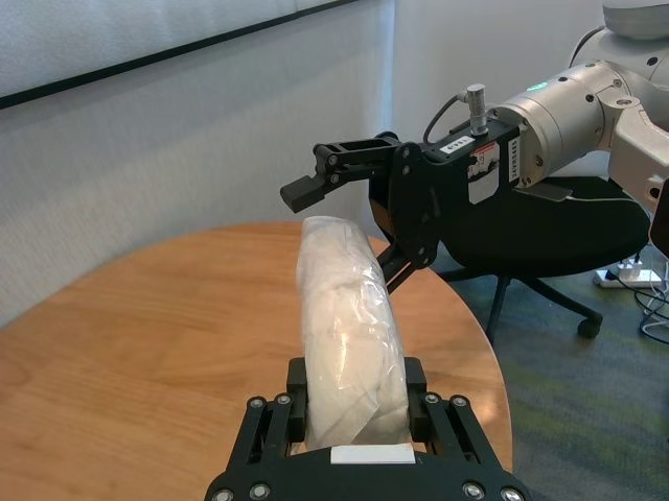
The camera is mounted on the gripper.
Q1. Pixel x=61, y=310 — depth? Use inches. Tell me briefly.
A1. That's 21.1 in.

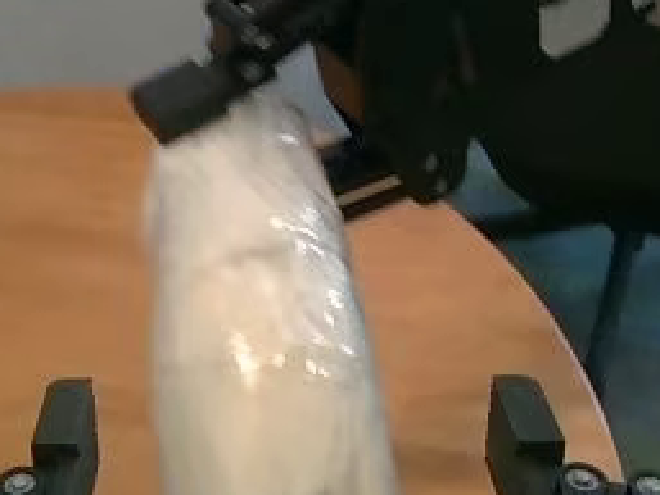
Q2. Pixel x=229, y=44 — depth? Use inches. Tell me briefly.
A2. That's 9.1 in.

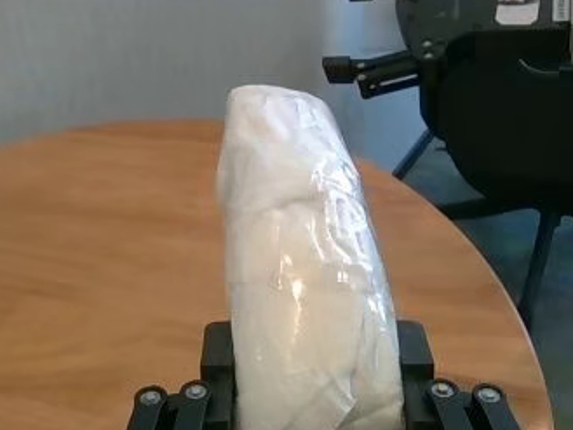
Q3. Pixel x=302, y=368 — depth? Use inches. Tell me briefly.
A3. That's 5.8 in.

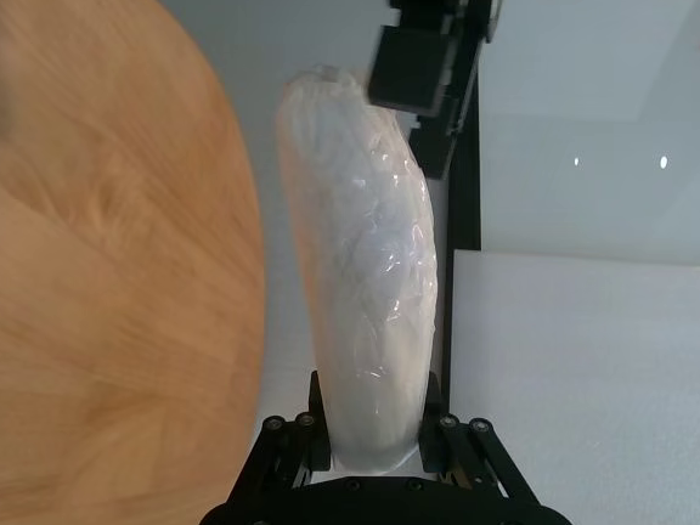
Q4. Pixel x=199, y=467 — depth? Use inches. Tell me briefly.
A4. That's 18.8 in.

